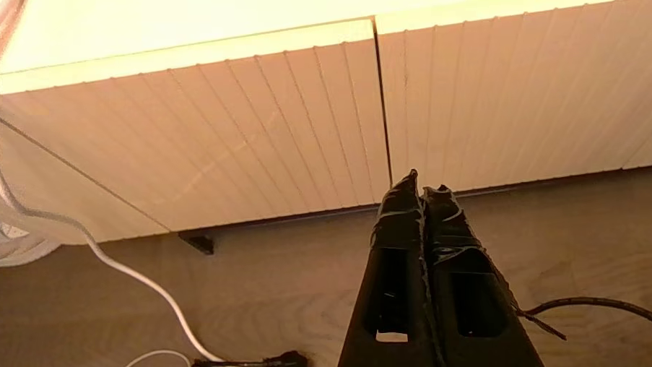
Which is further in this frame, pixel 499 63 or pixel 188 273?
pixel 188 273

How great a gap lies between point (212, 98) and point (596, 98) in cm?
38.3

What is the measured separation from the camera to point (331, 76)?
1.384ft

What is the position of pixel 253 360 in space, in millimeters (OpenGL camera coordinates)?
(-139, -349, -921)

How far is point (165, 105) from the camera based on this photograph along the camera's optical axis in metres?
0.452

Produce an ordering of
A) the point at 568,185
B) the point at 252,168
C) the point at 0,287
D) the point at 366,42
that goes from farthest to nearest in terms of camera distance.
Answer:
the point at 0,287 > the point at 568,185 > the point at 252,168 > the point at 366,42

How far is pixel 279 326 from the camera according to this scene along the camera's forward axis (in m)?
0.930

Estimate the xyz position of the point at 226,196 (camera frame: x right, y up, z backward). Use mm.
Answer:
(-133, -19, -663)

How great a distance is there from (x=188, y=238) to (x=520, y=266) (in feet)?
2.057

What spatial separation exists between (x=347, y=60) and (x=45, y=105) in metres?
0.269

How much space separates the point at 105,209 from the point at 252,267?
1.239 feet

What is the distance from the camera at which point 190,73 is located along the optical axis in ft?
1.350

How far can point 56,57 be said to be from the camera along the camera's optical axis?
425 millimetres

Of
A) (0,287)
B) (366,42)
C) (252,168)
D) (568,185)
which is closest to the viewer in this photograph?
(366,42)

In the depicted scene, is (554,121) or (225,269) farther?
(225,269)

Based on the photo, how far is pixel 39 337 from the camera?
1069mm

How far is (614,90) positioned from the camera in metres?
0.457

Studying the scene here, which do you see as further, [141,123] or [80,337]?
[80,337]

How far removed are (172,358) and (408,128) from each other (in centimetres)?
73.7

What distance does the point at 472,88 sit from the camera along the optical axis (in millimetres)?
446

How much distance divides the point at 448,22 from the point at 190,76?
215 mm

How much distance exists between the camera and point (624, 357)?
69.7 centimetres

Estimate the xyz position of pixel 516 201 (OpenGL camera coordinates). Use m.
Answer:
(0.360, -0.033, -0.854)
